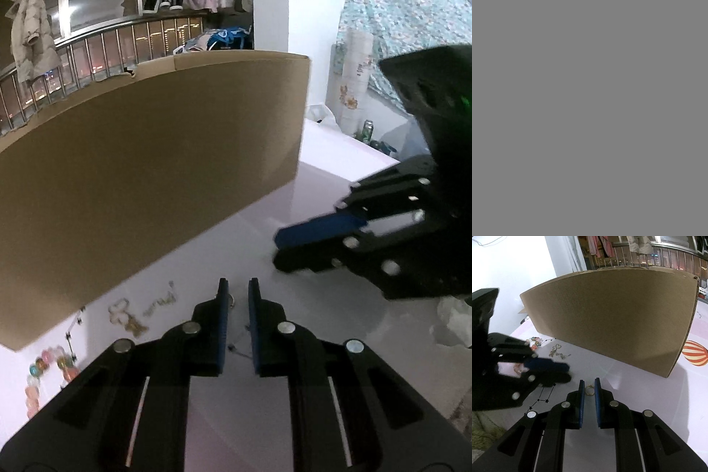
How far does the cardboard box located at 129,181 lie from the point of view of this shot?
3.8 in
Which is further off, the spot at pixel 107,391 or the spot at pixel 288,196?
The spot at pixel 288,196
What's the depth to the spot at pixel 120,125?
2.9 in
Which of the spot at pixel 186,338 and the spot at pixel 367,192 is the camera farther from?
The spot at pixel 367,192
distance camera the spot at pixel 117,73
57.7 in
